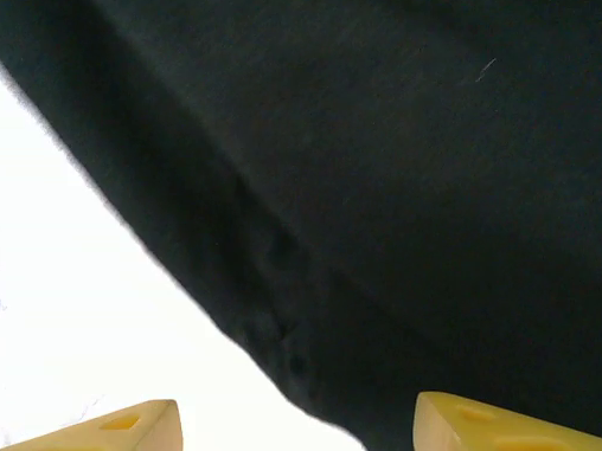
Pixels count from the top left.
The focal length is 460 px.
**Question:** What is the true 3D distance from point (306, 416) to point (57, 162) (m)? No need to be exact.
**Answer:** Around 0.15 m.

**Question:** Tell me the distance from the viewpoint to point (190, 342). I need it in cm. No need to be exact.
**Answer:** Around 17 cm.

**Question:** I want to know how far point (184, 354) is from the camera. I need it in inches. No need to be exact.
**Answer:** Around 7 in.

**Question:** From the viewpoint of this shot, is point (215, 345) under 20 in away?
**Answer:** Yes.

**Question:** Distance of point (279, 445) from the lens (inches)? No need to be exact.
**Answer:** Around 6 in.

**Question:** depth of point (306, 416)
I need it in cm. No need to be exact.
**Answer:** Around 16 cm.

